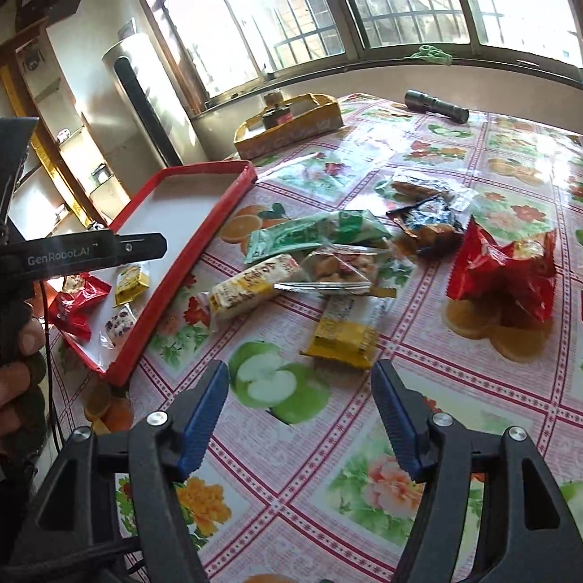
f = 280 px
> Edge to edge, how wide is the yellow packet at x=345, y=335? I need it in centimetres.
4.0 cm
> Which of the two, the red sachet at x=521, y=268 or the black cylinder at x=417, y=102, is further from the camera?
the black cylinder
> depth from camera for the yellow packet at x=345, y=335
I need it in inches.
6.8 in
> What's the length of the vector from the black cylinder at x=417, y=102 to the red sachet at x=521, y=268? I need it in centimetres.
52.2 cm
